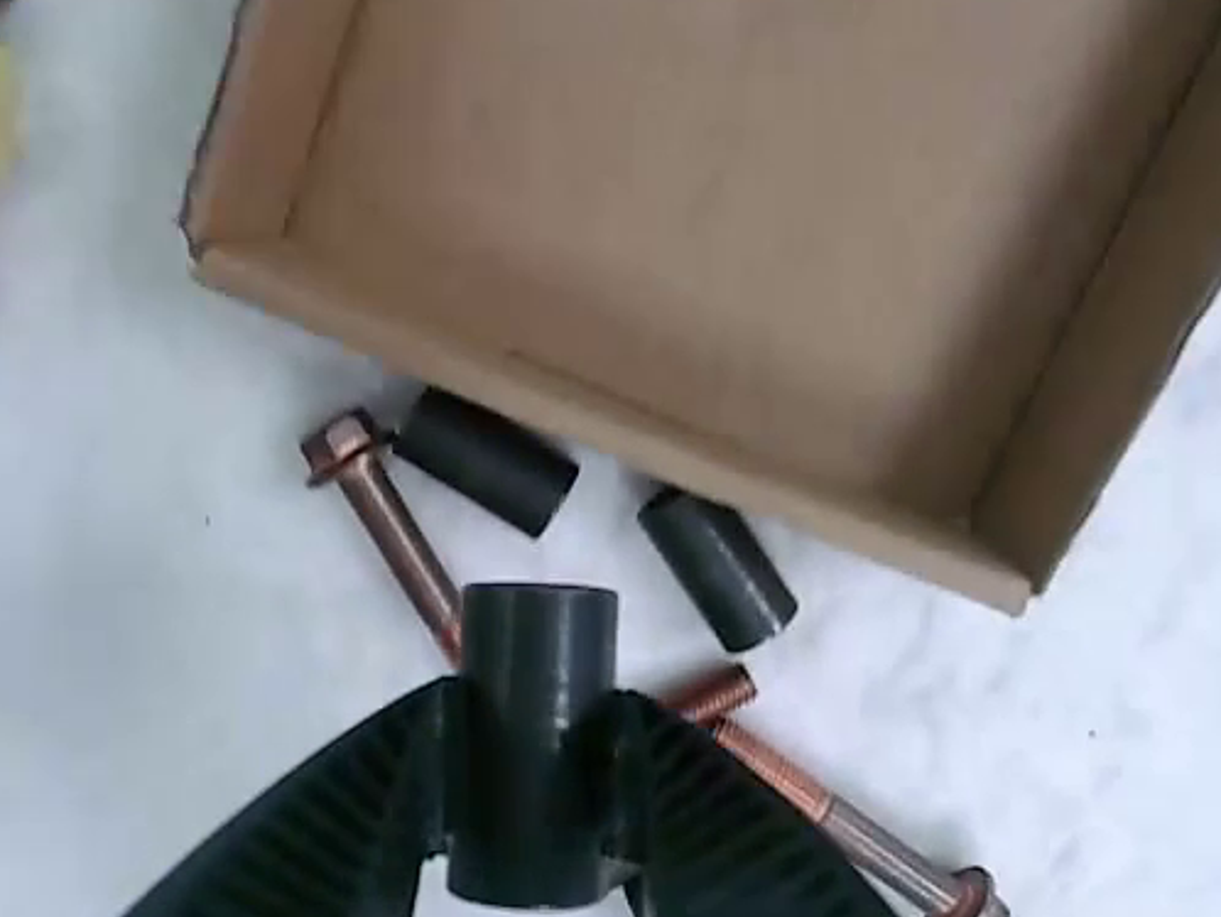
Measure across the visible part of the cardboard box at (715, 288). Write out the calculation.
Physical size ≈ 15.6 cm
Edges: (221, 288), (1214, 288)
Apparent size = 1214 - 221 = 993 px
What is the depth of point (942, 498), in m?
0.226
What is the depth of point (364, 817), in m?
0.104
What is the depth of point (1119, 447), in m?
0.176
